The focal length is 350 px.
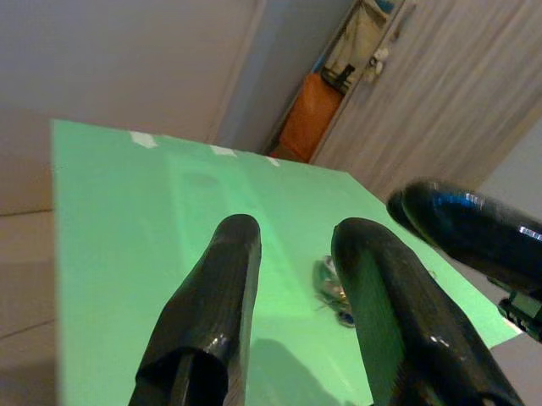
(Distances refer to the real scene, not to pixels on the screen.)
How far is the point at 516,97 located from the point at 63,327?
41.30 inches

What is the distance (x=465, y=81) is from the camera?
92.6 centimetres

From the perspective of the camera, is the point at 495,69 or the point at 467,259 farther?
the point at 495,69

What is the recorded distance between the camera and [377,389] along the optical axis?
7.1cm

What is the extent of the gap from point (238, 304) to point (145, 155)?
47.9 centimetres

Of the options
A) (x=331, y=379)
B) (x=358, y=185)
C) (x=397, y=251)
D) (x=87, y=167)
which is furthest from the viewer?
(x=358, y=185)

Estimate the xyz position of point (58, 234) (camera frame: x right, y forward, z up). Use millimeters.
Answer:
(-193, 304, -28)

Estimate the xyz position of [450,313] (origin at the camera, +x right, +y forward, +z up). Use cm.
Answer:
(3.2, 6.2, -2.0)

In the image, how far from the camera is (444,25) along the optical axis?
0.93 metres

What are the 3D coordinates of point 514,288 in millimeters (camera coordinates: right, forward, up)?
(104, 146, -37)

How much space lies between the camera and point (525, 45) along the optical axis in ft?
2.74

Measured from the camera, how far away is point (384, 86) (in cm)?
105.9

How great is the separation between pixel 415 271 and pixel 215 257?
42mm

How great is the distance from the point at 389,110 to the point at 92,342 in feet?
3.38

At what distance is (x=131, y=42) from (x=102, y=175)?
63.6cm

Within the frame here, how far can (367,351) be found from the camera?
78 millimetres

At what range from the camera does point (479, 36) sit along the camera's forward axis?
2.911 feet

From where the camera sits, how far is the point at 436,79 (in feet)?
3.18

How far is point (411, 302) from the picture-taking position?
0.06 meters

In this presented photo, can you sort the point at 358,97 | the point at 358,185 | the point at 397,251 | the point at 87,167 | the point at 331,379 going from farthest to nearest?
1. the point at 358,97
2. the point at 358,185
3. the point at 87,167
4. the point at 331,379
5. the point at 397,251

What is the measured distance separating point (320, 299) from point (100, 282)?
8.82 inches

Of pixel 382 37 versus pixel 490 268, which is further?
pixel 382 37

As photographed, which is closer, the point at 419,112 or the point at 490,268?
the point at 490,268
